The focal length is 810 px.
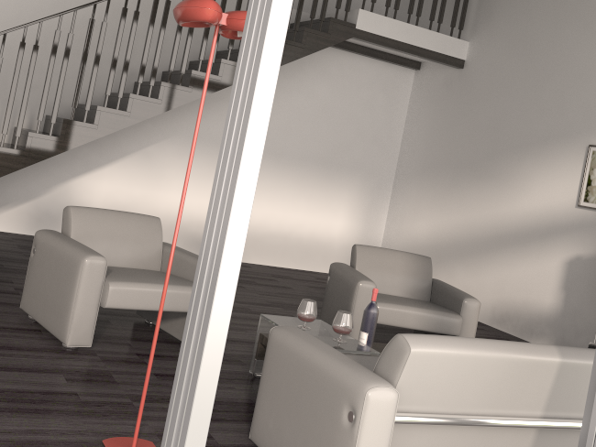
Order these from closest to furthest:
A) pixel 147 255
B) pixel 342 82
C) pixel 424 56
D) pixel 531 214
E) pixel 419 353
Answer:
1. pixel 419 353
2. pixel 147 255
3. pixel 531 214
4. pixel 424 56
5. pixel 342 82

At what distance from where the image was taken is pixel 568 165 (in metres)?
7.63

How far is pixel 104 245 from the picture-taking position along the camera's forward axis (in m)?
5.15

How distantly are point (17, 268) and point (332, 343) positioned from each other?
325 centimetres

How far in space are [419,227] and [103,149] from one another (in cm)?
373

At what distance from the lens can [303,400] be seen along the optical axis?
10.6ft

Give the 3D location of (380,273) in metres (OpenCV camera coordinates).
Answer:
(0.64, 0.38, 6.33)

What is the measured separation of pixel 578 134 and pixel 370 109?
9.78 ft

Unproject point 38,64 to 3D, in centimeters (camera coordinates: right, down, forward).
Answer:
(-262, -161, 815)

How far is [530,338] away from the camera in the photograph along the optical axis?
7.81m

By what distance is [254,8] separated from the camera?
81.7 inches

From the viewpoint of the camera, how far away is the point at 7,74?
8.03 m

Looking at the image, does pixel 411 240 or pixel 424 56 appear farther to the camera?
pixel 411 240

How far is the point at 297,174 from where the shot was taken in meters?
9.61

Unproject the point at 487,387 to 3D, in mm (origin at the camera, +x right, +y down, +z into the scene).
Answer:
(721, 619, 3157)

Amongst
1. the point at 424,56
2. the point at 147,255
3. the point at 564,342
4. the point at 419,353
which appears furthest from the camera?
the point at 424,56

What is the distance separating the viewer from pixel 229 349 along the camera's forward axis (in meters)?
5.26

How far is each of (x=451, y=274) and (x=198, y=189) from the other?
9.68ft

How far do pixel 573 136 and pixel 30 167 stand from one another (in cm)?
537

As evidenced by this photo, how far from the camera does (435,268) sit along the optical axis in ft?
30.3

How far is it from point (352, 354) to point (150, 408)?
1.06m

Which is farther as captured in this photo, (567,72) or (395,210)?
(395,210)

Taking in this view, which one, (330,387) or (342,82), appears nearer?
(330,387)
